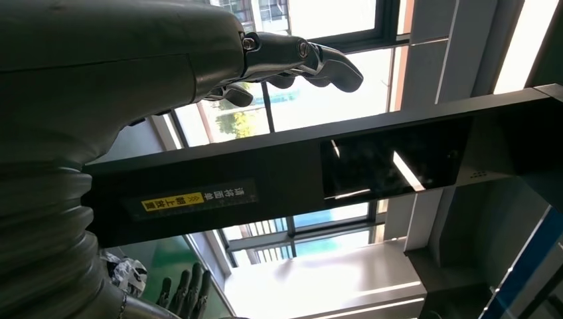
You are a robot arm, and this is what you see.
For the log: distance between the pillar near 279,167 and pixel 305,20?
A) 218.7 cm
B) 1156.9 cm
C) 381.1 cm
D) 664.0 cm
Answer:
A)
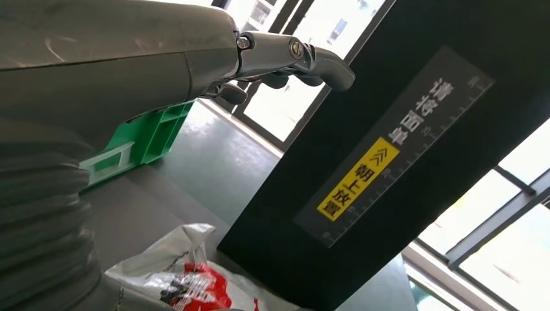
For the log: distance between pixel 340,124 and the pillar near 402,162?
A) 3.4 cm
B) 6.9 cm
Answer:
B)
